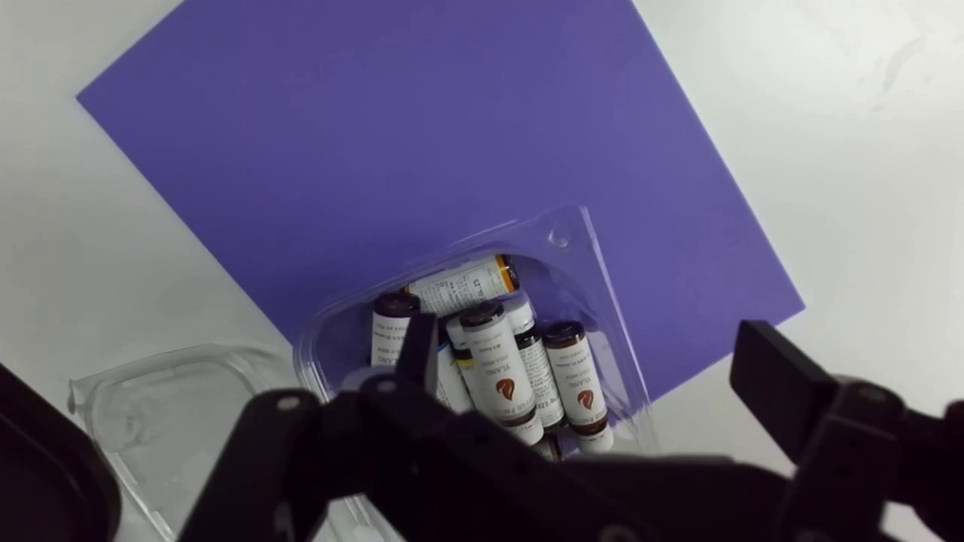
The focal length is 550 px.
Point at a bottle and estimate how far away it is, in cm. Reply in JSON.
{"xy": [563, 337], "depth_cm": 30.6}
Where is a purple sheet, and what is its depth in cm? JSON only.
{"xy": [346, 129], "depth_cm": 29.2}
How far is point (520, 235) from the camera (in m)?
0.25
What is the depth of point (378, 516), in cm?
35.1
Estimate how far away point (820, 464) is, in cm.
8.7
